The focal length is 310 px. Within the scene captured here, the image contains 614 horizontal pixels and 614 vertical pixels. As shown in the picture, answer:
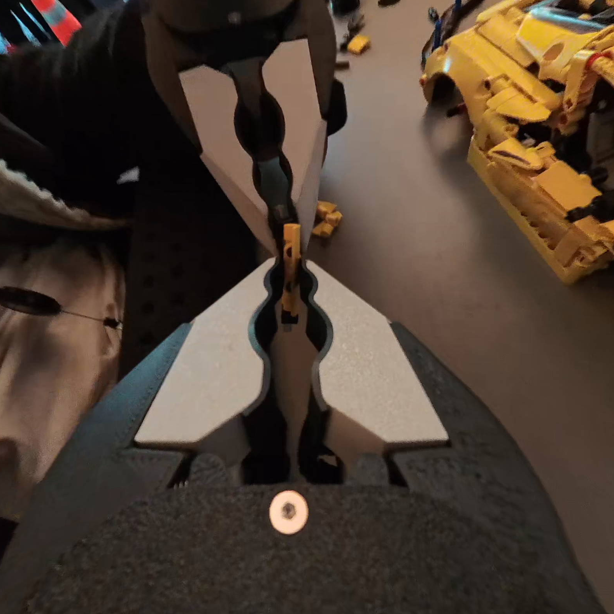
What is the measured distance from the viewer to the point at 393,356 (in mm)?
85

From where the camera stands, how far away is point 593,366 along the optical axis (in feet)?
0.491

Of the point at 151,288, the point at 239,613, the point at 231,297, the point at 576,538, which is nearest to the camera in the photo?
the point at 239,613

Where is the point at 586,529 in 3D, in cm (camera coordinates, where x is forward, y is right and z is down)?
(13.0, 10.8, 8.6)

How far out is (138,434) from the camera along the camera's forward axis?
6.5 cm

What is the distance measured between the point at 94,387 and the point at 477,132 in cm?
30.4

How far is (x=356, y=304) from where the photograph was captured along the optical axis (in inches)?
4.13

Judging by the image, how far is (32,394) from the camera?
0.661 feet

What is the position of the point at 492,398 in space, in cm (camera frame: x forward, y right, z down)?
(15.5, 8.8, 4.3)

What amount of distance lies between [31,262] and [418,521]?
1.020 feet

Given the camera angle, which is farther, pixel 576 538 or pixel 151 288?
pixel 151 288

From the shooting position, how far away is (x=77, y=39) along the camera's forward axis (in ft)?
0.750

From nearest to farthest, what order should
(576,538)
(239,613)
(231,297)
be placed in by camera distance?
(239,613) → (231,297) → (576,538)

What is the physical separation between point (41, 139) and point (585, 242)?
395 millimetres

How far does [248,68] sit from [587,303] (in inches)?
8.39

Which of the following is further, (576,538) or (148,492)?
(576,538)

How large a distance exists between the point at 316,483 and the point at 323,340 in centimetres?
9.6

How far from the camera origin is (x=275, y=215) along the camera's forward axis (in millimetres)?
150

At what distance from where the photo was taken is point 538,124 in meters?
0.173

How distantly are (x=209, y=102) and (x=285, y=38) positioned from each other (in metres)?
0.048

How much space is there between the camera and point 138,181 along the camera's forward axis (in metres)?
0.267

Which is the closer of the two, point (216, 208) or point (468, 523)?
point (468, 523)

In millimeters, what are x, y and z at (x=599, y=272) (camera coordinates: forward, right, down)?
(164, 146, -18)
